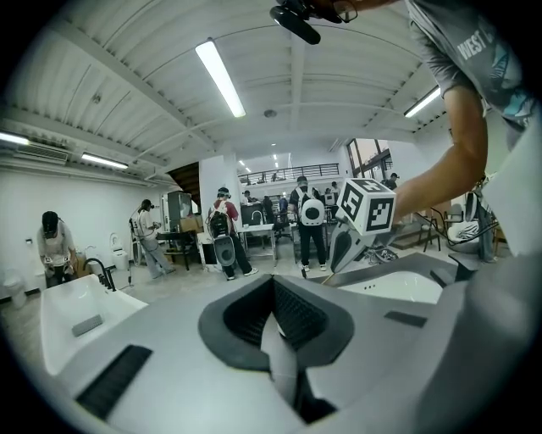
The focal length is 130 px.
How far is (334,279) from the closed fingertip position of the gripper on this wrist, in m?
0.496

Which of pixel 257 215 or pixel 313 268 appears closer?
pixel 313 268

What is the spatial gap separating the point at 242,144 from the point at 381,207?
121.57 inches

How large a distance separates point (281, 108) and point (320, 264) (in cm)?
284.9

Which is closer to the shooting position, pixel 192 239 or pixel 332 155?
pixel 192 239

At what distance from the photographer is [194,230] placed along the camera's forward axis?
2839 millimetres

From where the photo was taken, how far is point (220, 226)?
6.138 ft

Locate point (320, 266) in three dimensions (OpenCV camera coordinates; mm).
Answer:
(884, 915, 2060)

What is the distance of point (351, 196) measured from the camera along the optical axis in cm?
19.3

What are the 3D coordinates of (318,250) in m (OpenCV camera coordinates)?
(0.818, 0.616, 2.059)

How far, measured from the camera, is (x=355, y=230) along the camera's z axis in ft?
0.724

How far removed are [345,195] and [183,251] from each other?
3.115 m

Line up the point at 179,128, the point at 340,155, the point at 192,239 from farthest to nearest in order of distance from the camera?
1. the point at 340,155
2. the point at 192,239
3. the point at 179,128

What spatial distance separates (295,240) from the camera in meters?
2.697

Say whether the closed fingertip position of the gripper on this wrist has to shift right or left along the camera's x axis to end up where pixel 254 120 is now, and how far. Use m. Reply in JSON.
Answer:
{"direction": "left", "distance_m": 0.316}

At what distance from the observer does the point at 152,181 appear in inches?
130.59

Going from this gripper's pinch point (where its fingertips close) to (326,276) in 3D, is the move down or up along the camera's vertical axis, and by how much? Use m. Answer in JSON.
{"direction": "down", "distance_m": 0.220}

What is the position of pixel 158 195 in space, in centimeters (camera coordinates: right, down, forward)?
(-414.0, -71.2, 383.6)

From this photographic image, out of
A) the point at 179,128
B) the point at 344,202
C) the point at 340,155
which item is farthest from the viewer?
the point at 340,155

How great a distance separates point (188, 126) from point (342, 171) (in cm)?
549.9

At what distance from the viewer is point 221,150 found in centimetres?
273.4

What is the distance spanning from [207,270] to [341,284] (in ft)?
8.734

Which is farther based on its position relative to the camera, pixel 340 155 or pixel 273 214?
pixel 340 155

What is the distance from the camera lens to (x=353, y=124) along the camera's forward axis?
2304mm

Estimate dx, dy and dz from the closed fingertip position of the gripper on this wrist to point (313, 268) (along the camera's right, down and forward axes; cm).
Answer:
(77.6, 91.5, 201.6)

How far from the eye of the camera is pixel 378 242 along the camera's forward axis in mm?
192

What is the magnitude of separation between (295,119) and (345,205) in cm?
252.9
